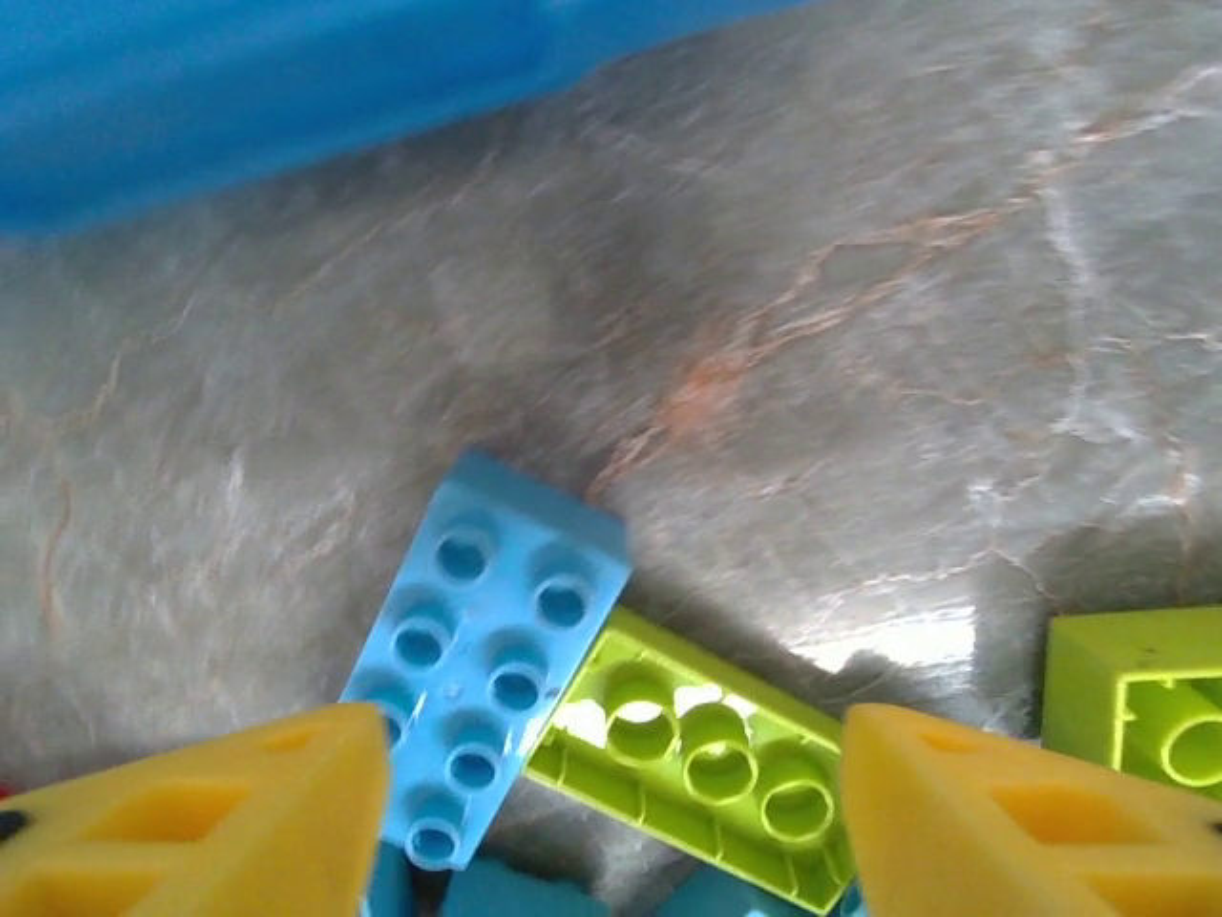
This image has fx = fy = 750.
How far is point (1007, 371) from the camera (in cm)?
12.3
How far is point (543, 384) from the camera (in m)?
0.125
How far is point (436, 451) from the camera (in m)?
0.128
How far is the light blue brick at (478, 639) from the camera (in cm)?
12.6
